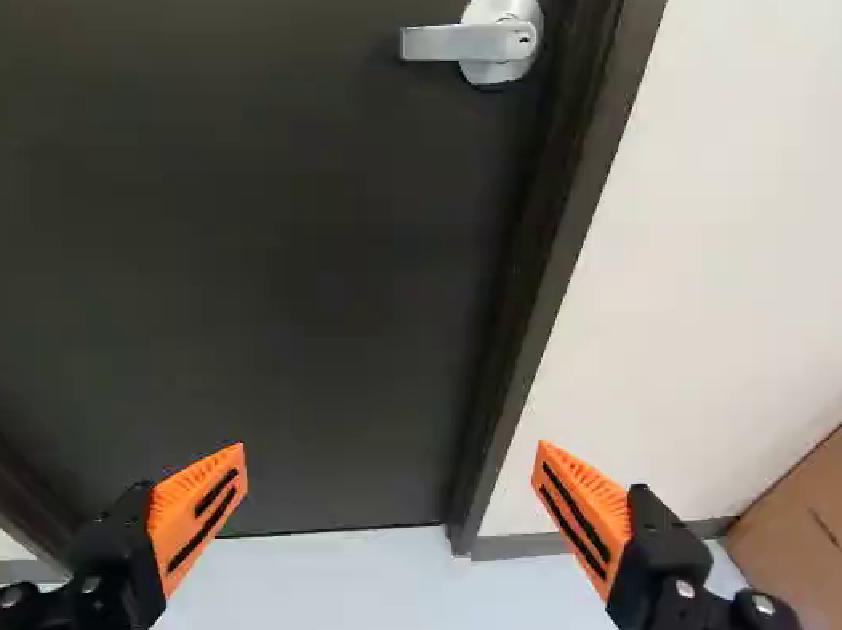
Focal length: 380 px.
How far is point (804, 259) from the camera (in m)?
0.500
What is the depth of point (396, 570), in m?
0.906
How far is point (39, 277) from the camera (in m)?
0.535
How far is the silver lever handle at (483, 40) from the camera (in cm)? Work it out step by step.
Physical size ≈ 12.5 cm
Endpoints: (400, 40), (537, 40)
Size in pixels = 537 - 400 = 137 px
Distance from the camera = focal length * physical size / size in pixels = 380 * 12.5 / 137 = 34.7 cm
